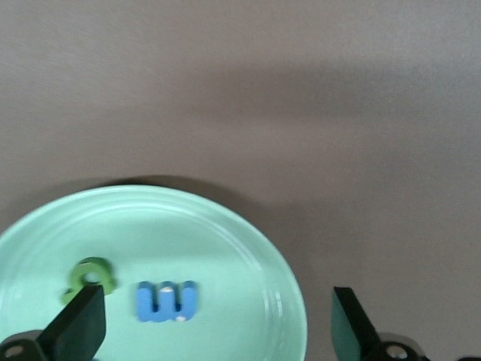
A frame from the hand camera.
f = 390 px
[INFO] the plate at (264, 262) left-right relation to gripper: Right.
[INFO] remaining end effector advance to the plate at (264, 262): 7.0 cm.
